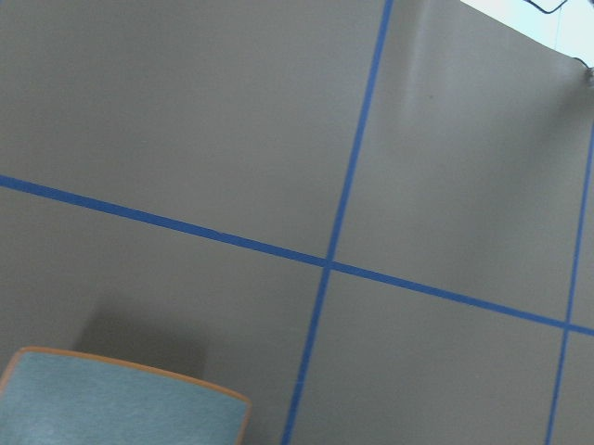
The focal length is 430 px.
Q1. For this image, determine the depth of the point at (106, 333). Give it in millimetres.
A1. 425 mm

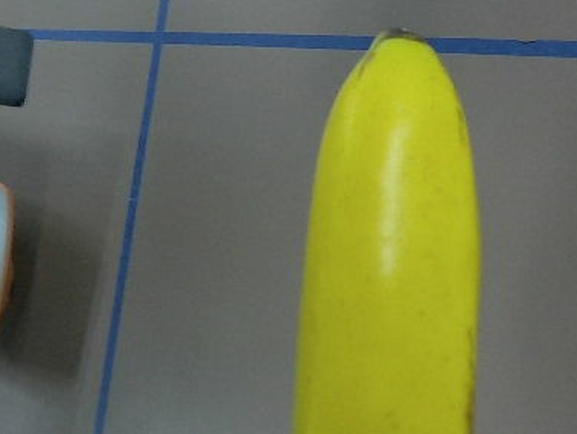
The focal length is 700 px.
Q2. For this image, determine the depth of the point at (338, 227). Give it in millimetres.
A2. 143 mm

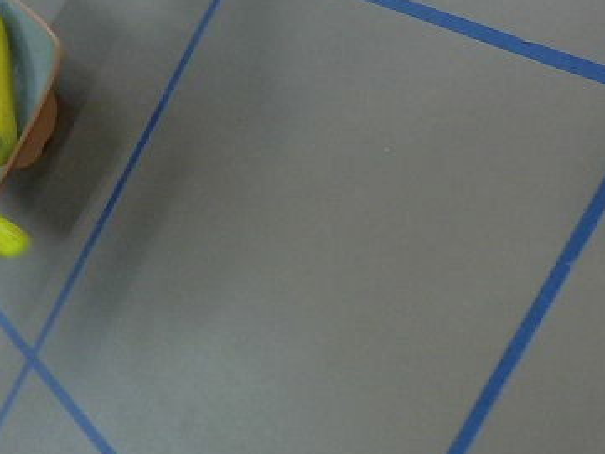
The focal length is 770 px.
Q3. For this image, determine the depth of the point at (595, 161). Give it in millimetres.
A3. 413 mm

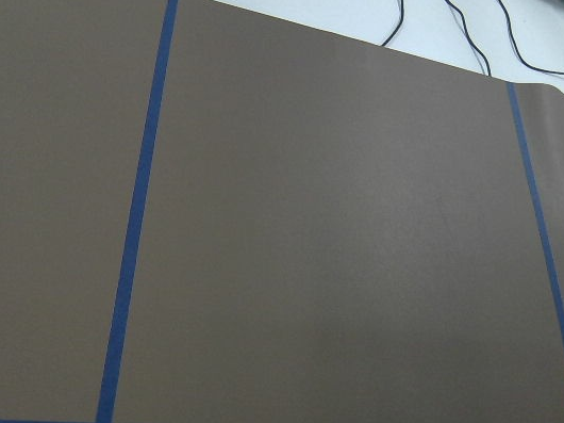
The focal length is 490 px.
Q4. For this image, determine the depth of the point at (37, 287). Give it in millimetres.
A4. 342 mm

